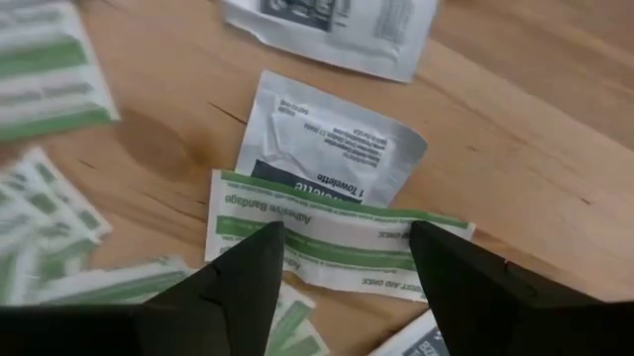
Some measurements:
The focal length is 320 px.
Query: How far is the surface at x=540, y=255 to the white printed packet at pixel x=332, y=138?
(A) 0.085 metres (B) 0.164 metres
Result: A
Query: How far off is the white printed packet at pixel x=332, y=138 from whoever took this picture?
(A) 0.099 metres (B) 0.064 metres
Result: A
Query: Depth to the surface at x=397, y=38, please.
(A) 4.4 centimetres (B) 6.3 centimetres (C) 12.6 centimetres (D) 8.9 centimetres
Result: D
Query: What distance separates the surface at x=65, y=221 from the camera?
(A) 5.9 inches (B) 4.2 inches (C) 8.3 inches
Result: B
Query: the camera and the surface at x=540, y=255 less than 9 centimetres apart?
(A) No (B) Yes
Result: A
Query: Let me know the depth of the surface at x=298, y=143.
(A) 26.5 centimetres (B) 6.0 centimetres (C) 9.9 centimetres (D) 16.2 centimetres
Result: C
